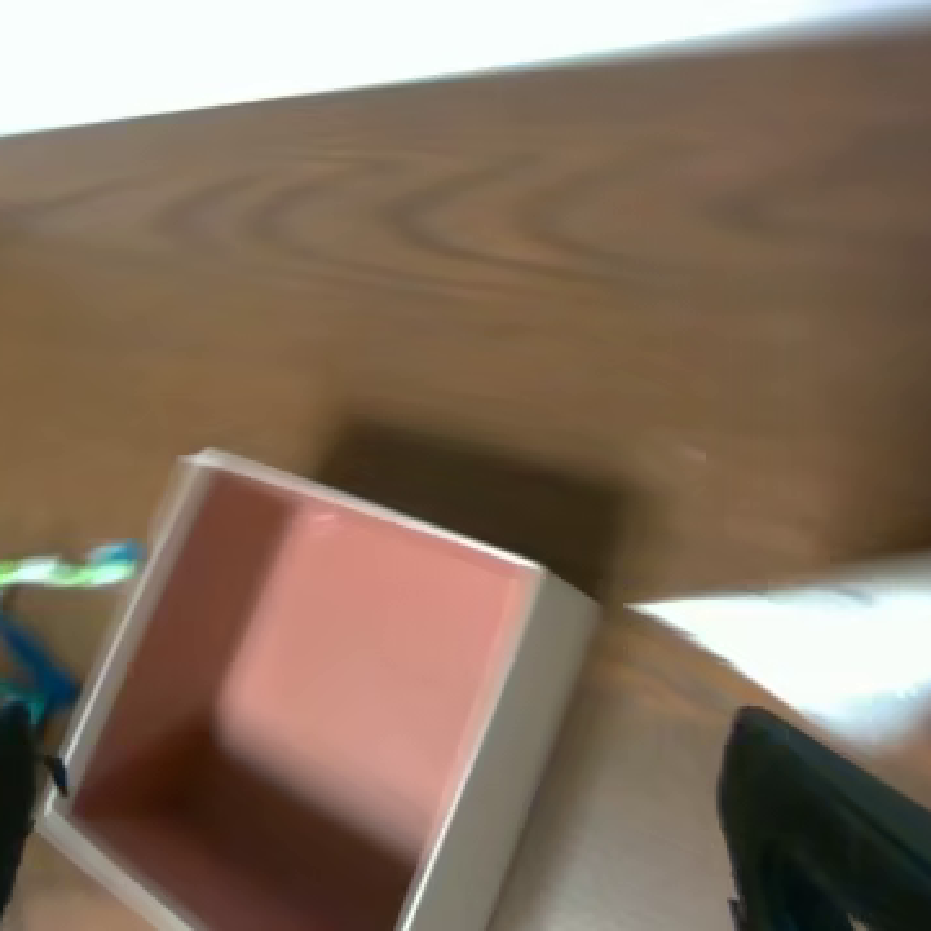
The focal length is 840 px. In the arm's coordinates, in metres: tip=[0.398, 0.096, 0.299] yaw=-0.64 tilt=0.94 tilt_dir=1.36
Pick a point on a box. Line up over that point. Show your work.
Box: at (319, 715)
Spot straight below the gripper: (740, 800)
Error right in the image: about -0.200 m
Error up in the image: about 0.043 m
Image right, in the arm's axes = (cos(yaw), sin(yaw)) = (cos(-0.64), sin(-0.64)) = (0.802, -0.597)
Image up, in the arm's axes = (-sin(yaw), cos(yaw)) = (0.597, 0.802)
Move = error right * image right + error up * image up = -0.200 * (0.802, -0.597) + 0.043 * (0.597, 0.802) = (-0.135, 0.154) m
New position = tip + move = (0.398, 0.096) + (-0.135, 0.154) = (0.263, 0.250) m
Distance to move = sqrt((-0.135)^2 + 0.154^2) = 0.205 m
Lined up to begin with (within 0.02 m)? 0.205 >= 0.02, so no
